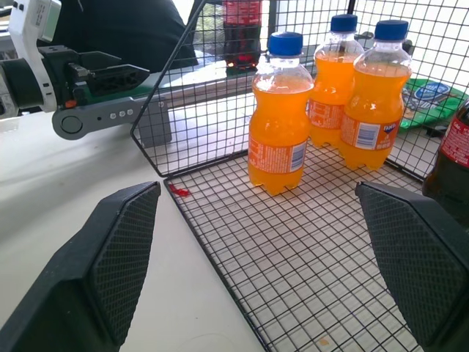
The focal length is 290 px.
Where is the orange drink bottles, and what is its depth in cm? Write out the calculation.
Pixel: (280, 118)
Opposite edges: (275, 194), (285, 32)
Apparent span = sqrt((285 - 275)^2 + (194 - 32)^2) = 162 px
True span ≈ 16.2 cm
Distance = focal length * true span / apparent span = 290 * 16.2 / 162 = 29.0 cm
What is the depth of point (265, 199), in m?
0.33
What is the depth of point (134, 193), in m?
0.08
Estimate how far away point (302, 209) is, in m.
0.31
